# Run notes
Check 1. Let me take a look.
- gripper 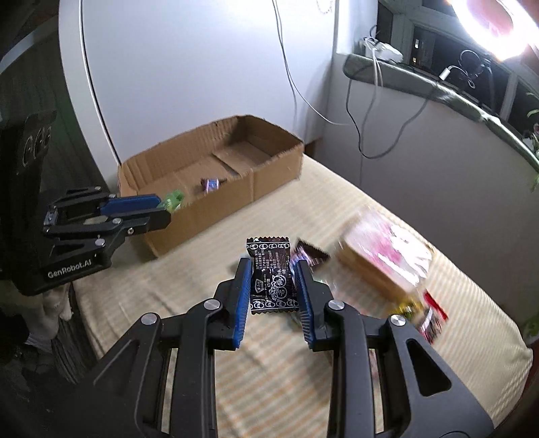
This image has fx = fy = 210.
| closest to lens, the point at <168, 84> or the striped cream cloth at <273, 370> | the striped cream cloth at <273, 370> |
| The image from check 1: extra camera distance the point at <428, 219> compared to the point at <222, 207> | 25.8 centimeters |
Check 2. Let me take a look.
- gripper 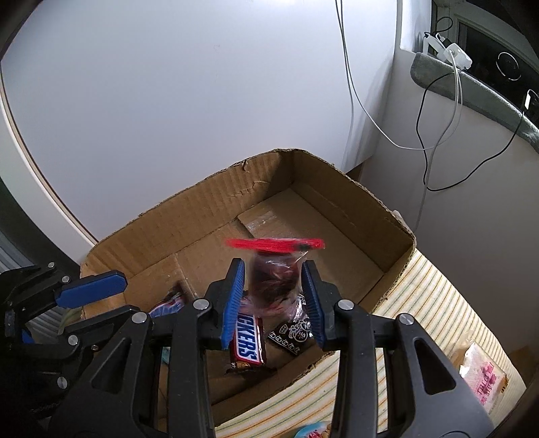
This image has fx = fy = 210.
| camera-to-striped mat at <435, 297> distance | 15.3 centimeters |
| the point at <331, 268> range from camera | 18.6 centimeters |
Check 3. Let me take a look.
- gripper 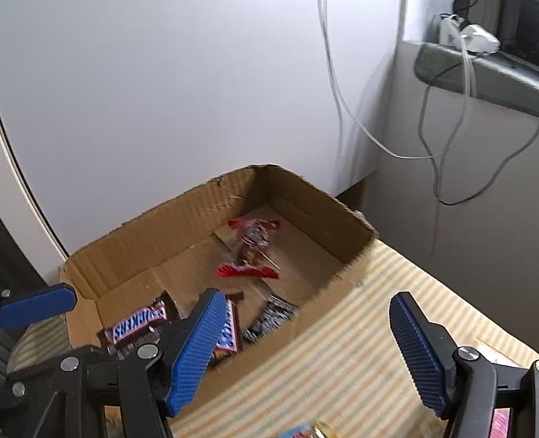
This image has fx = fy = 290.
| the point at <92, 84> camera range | 20.6 centimeters |
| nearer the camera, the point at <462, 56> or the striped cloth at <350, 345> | the striped cloth at <350, 345> |
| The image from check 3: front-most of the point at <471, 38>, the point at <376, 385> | the point at <376, 385> |
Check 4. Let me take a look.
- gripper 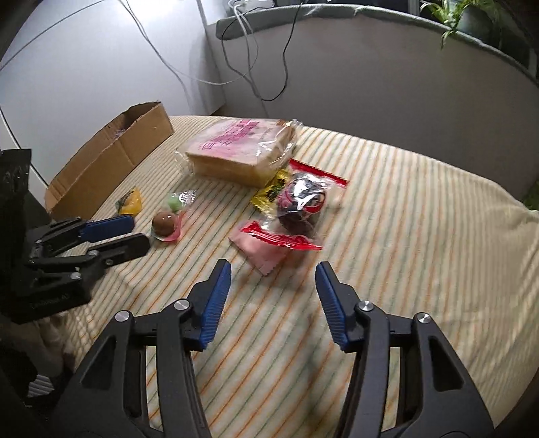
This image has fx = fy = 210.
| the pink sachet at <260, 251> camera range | 15.7 centimeters |
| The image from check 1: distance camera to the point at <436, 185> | 44.4 centimeters |
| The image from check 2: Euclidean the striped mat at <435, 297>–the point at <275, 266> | 18.6 centimeters |
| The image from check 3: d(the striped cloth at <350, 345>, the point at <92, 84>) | 32.4 centimeters |
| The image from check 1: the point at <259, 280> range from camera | 11.4 centimeters |
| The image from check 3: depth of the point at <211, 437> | 16.8 centimeters |
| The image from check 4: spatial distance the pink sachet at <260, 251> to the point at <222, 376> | 9.8 centimeters |
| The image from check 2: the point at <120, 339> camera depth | 4.8 centimeters |
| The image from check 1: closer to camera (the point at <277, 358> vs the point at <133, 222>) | the point at <133, 222> |
